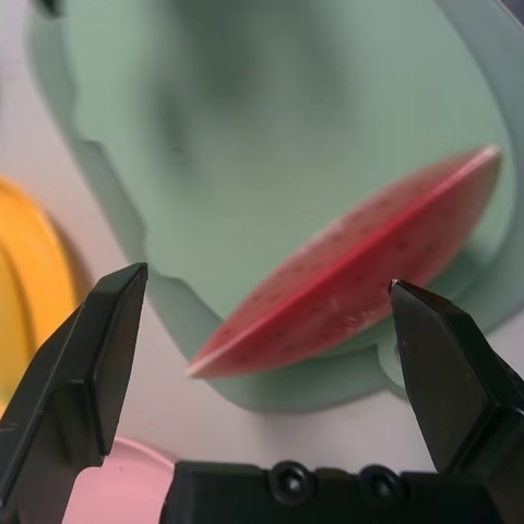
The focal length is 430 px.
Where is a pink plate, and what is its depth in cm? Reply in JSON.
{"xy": [122, 491], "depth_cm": 25.0}
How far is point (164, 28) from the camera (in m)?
0.259
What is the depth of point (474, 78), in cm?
18.8
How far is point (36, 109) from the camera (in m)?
0.305
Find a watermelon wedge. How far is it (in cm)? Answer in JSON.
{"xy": [325, 294], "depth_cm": 14.6}
